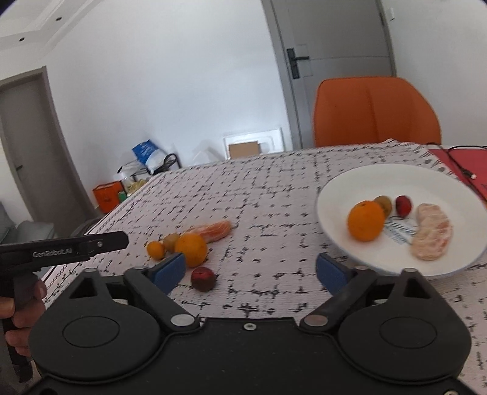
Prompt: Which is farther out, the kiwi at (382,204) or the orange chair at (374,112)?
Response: orange chair

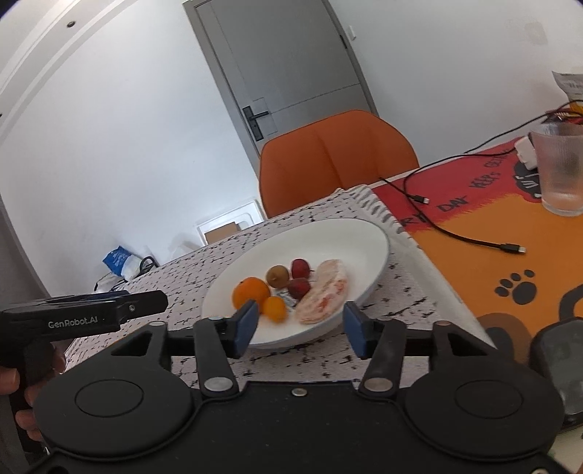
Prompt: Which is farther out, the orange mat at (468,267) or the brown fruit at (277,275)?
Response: brown fruit

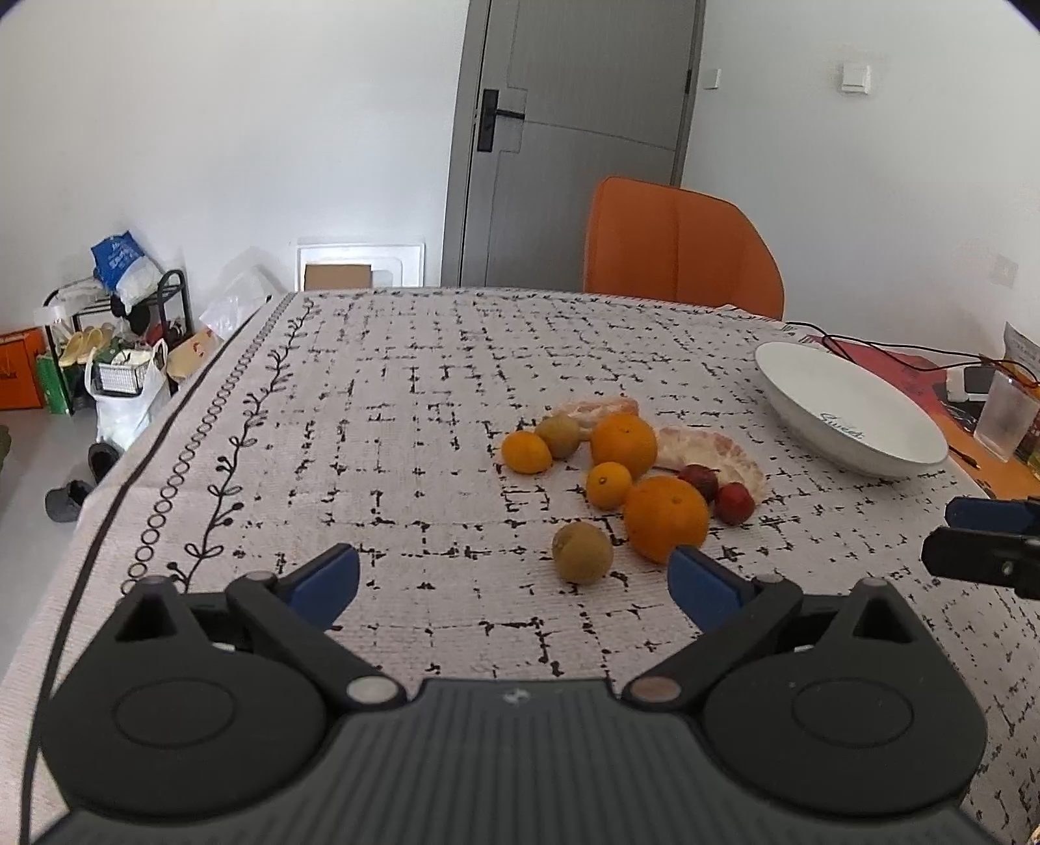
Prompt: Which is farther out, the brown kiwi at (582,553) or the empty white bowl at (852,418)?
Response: empty white bowl

